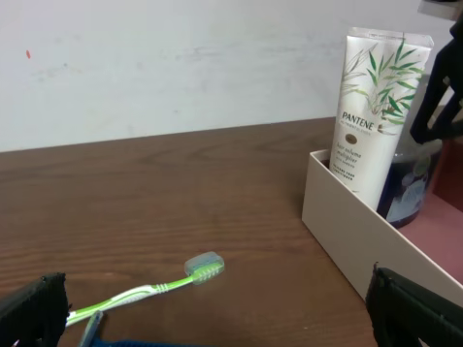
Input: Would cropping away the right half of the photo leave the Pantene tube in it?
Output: no
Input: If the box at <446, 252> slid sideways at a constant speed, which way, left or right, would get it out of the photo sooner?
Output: right
